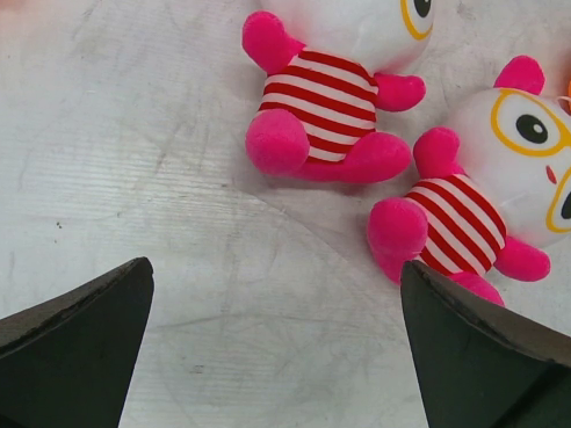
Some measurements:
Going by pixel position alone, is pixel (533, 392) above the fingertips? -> No.
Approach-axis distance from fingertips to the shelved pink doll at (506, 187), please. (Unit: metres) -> To be level with the shelved pink doll at (506, 187), the gripper must still advance 0.124 m.
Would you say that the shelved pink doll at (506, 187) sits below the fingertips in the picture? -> No.
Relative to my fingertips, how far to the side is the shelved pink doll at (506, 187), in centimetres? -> I need to move sideways to line up with the shelved pink doll at (506, 187), and the move is 14.3 cm right.
